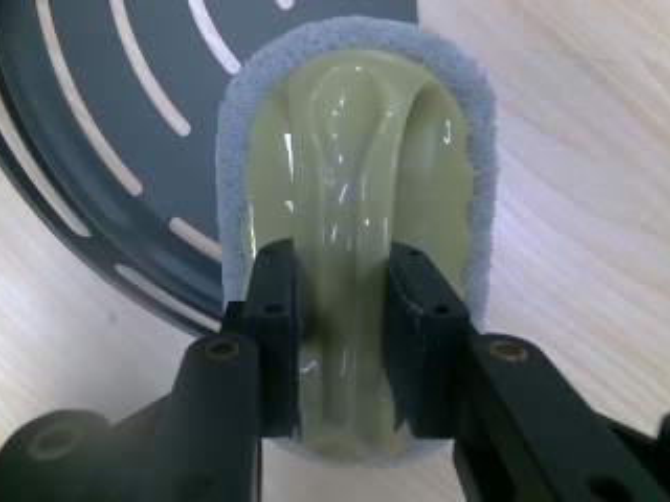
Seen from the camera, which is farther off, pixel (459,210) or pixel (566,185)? pixel (566,185)
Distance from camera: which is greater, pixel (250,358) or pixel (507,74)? pixel (507,74)
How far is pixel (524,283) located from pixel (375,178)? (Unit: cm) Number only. 16.3
